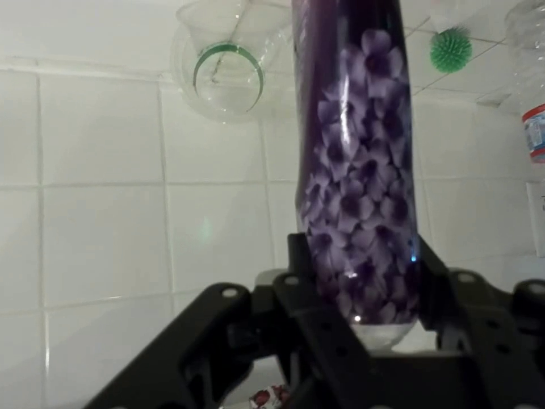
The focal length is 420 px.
The spot at (109, 362) has a depth from the camera of 14.9 in.
In this photo, of the spot at (116, 143) and the spot at (377, 211), the more distant one is the spot at (116, 143).
Between the spot at (293, 382) and the spot at (332, 224), the one that lies farther from the camera is the spot at (332, 224).
In camera coordinates, the spot at (306, 54) has a depth of 5.9 in.
The estimated depth of the spot at (129, 49) from the camera is 14.7 in.
